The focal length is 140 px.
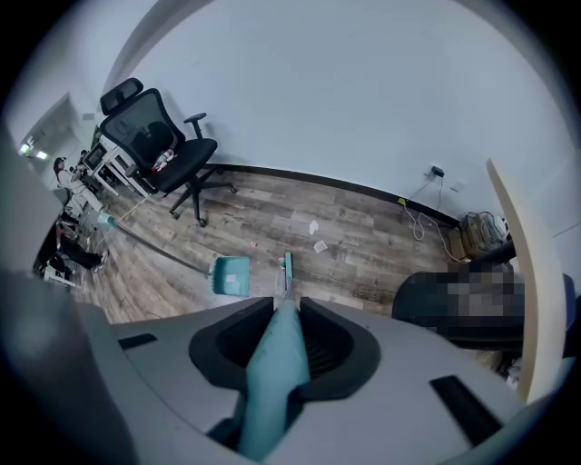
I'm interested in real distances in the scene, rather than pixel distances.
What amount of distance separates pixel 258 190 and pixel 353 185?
815mm

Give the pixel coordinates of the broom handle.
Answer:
(271,382)

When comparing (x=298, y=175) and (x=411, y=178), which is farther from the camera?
(x=298, y=175)

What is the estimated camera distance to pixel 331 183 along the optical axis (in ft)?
3.433

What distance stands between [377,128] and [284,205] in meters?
0.800

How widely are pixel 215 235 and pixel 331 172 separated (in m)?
1.064

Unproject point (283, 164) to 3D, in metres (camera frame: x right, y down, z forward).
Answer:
(-0.055, -0.551, 1.063)

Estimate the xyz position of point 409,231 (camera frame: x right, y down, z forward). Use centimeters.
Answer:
(81.0, -0.2, 75.5)

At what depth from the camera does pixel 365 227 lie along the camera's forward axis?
0.840 m

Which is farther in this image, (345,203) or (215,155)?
(215,155)

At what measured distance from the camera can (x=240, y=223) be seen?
3.480ft

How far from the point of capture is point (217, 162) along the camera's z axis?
1.236m

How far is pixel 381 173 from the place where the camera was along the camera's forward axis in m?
0.816

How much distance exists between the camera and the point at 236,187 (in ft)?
4.169

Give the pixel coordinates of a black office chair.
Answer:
(160, 146)

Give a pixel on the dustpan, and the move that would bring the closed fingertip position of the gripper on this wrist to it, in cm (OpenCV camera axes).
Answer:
(231, 273), offset (-37.8, 22.2, 72.2)

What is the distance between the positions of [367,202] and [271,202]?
2.429 ft

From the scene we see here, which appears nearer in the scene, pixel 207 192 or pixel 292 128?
pixel 292 128

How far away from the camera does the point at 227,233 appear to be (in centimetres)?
104.0

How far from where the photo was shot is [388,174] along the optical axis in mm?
800
